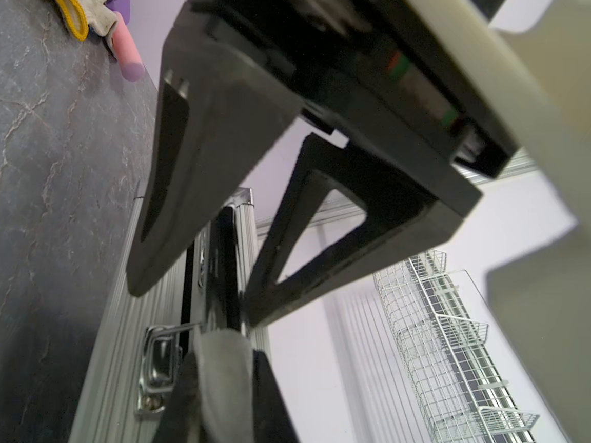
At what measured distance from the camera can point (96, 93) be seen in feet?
1.00

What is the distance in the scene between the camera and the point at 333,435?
0.63 metres

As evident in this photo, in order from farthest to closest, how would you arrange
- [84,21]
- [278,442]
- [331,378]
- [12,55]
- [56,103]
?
[331,378], [84,21], [56,103], [12,55], [278,442]

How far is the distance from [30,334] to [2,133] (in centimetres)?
11.8

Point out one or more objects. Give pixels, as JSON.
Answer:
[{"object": "black handle", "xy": [222, 253]}]

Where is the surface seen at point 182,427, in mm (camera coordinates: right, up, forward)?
(-22, -37, 68)

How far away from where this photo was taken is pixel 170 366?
0.378 feet

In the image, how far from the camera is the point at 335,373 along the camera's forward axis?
67.9cm

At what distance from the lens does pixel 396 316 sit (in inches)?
28.20

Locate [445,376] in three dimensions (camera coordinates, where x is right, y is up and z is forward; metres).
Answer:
(0.229, -0.228, 0.655)

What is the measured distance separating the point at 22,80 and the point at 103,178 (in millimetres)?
104

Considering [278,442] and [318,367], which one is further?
[318,367]

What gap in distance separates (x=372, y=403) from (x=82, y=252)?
21.93 inches

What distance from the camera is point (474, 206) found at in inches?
4.37

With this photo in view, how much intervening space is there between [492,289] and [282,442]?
0.152 feet

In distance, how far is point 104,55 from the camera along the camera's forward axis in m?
0.34

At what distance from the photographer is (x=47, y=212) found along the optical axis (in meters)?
0.21

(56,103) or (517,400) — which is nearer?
(56,103)
